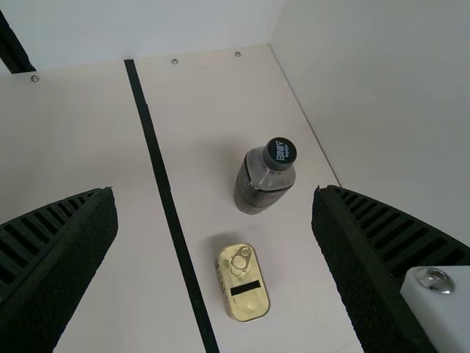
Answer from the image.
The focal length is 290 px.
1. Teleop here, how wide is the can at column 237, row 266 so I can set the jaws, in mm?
Close to 58 mm.
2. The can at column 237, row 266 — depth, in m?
Close to 0.403 m.
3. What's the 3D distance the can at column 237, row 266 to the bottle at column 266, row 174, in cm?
Just about 13.8 cm.
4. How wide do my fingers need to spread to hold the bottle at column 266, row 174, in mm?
72 mm wide.
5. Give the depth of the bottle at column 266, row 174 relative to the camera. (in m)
0.370 m, roughly.
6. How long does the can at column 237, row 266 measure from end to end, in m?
It's 0.101 m long.
